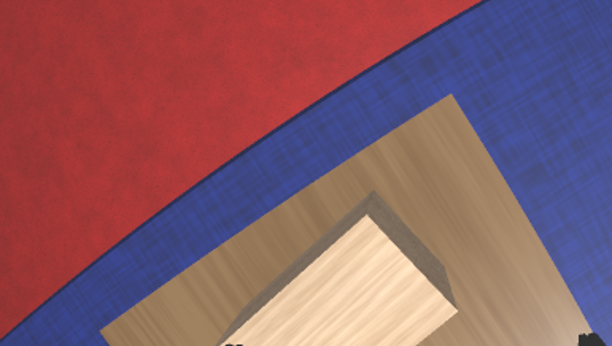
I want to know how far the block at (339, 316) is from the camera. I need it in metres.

Around 0.17 m.

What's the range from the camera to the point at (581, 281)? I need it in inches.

Around 8 in.

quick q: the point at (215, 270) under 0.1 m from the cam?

No.

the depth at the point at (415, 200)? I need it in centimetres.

Around 21 cm.

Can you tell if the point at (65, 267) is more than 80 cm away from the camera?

Yes.

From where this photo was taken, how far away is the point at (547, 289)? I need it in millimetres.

Around 206 mm.

